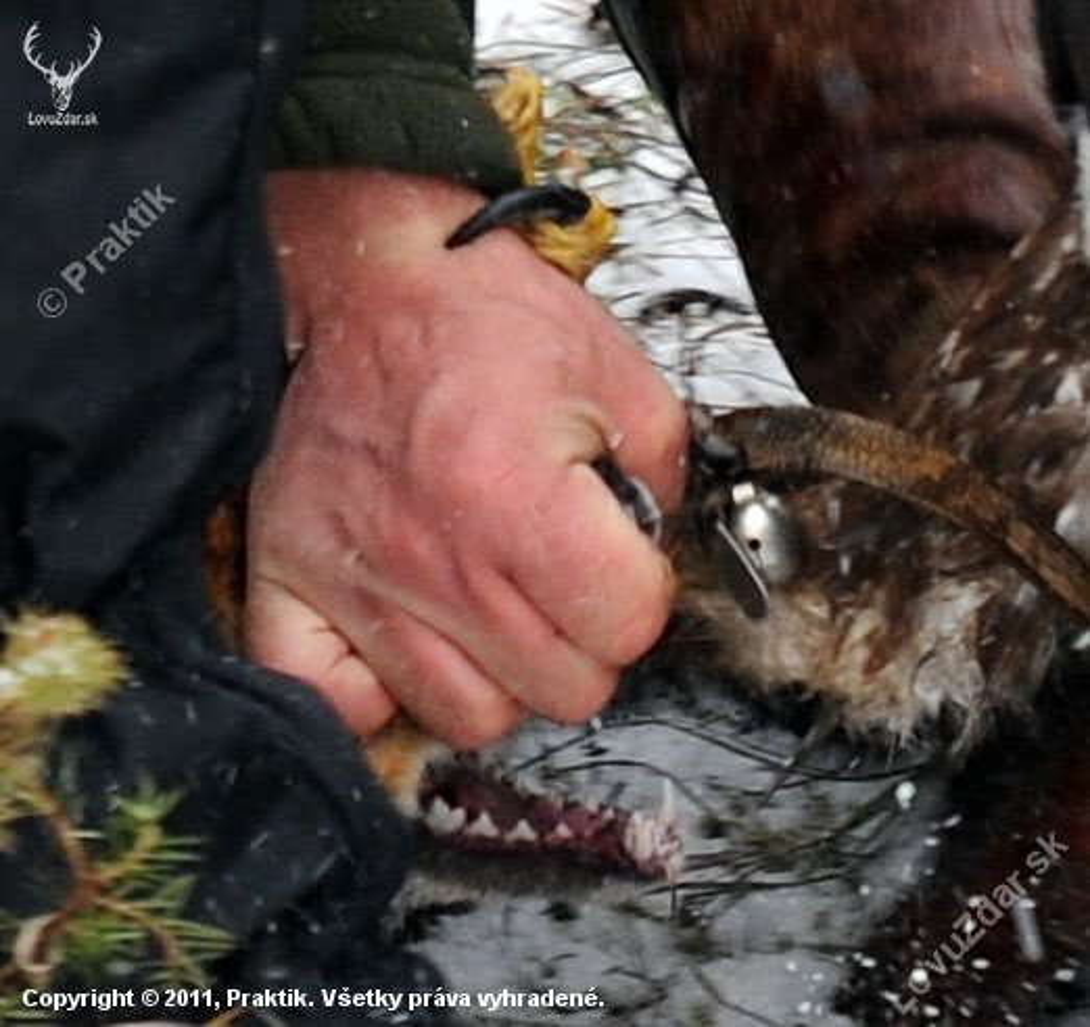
The scene depth at the metal bell is 651 mm.
